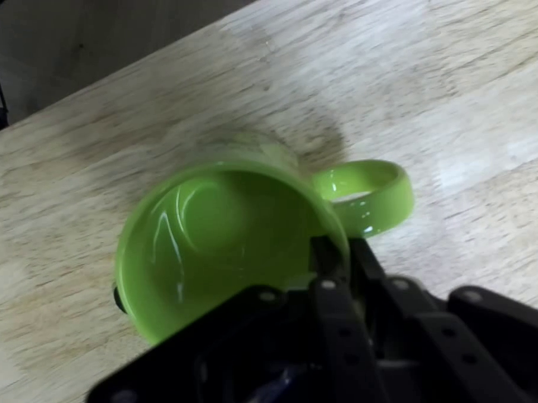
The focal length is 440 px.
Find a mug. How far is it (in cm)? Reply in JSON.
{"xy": [219, 231], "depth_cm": 24.4}
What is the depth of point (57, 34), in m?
0.860
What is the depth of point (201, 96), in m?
0.232
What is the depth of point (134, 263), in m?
0.178
